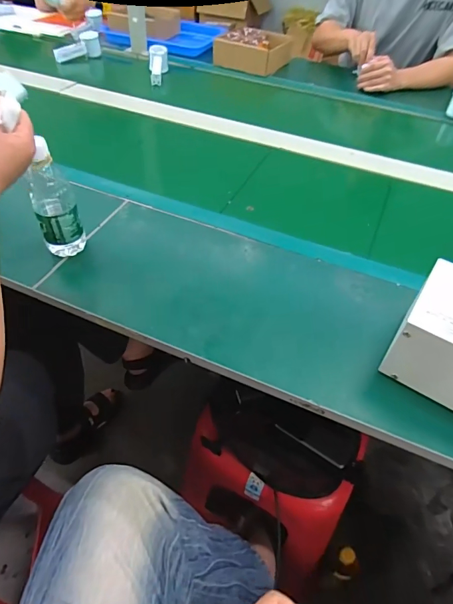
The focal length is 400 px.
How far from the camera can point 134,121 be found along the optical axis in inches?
61.38

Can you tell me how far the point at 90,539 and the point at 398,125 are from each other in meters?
1.454

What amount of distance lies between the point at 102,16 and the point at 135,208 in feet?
3.854

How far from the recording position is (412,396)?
1.592 feet

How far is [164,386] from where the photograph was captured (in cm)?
127.6

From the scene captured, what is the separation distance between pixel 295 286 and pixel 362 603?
774 mm

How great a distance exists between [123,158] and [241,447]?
53.23 inches

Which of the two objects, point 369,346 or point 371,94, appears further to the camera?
point 371,94

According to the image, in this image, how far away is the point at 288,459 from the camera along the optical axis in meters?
0.688

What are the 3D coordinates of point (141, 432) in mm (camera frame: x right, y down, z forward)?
(-264, 404, 1231)

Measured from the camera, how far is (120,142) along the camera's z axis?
5.283ft

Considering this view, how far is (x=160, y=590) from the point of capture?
48.8 centimetres

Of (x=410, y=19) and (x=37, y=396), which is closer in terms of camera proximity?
(x=37, y=396)

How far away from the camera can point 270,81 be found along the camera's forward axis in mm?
1269

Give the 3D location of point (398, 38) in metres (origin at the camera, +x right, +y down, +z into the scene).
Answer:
(0.589, -0.902, 1.359)

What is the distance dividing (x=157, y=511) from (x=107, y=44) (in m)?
1.438

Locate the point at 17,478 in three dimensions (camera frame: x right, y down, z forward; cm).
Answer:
(-30.3, 25.6, 57.8)

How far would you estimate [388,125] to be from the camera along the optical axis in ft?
4.494

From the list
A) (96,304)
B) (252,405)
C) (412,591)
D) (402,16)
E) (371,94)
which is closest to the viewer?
(96,304)

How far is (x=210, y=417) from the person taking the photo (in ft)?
2.363

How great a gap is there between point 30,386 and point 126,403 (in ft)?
2.066

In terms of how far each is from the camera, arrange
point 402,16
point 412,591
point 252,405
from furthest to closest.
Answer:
1. point 402,16
2. point 412,591
3. point 252,405
